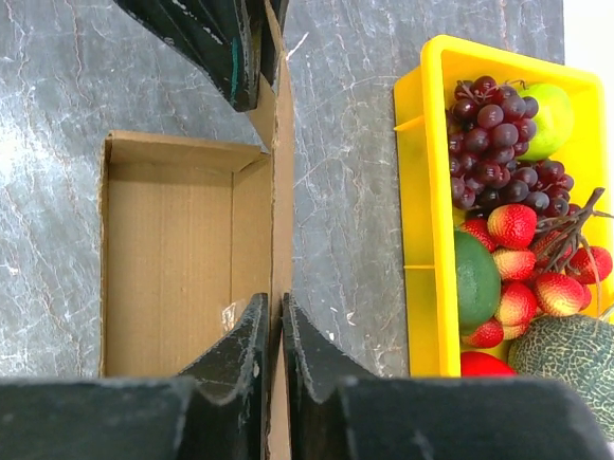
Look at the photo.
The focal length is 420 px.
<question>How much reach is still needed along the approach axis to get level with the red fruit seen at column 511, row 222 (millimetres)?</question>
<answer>159</answer>
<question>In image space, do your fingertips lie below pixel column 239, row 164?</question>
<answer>Yep.</answer>
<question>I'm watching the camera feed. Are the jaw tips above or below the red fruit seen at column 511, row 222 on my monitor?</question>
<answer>Below.</answer>
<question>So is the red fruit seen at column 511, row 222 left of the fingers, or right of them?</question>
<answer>right</answer>
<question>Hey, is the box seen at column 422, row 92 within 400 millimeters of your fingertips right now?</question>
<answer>Yep.</answer>
